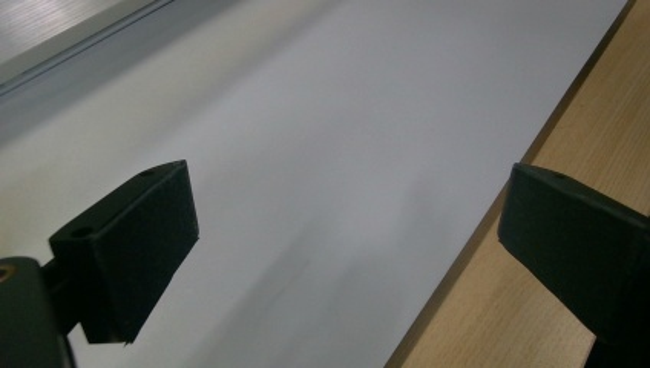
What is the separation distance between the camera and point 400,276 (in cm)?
12.9

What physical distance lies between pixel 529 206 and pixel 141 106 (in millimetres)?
190

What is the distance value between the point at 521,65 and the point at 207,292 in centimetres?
20.4

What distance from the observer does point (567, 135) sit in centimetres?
17.7

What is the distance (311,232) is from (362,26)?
5.75 inches

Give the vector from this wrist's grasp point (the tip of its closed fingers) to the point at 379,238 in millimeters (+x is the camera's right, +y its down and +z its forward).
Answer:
(13, 16, 26)

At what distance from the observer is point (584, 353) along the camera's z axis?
12.4 cm

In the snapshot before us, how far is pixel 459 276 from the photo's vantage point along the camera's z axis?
0.456 ft

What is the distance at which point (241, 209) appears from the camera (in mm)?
147

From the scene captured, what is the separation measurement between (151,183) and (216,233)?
0.065 meters

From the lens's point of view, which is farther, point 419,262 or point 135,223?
point 419,262

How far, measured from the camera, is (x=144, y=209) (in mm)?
75

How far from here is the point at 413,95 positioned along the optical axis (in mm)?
181

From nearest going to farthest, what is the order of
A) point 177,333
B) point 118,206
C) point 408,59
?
point 118,206
point 177,333
point 408,59

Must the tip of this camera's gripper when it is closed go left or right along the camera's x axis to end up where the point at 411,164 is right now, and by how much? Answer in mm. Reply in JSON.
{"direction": "right", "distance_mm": 31}

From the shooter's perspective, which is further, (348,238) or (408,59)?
(408,59)

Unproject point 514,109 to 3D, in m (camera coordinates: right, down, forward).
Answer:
(0.100, -0.039, 0.173)

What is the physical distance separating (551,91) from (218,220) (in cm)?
18.6

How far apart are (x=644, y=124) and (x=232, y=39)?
24.5cm

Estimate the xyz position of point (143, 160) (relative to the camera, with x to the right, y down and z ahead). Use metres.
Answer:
(-0.089, -0.011, 0.164)

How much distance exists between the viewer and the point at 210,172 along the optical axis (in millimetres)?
159

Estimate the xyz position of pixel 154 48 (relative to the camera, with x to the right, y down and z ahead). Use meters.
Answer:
(-0.109, -0.087, 0.211)

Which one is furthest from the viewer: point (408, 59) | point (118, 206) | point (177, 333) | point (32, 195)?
point (408, 59)

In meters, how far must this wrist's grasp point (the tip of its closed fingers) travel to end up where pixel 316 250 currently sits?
0.034

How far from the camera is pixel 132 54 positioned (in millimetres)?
209

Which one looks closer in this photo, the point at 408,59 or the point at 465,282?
the point at 465,282

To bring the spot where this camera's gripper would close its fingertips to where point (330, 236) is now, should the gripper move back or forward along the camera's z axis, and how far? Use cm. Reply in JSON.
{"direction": "forward", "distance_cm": 2.7}
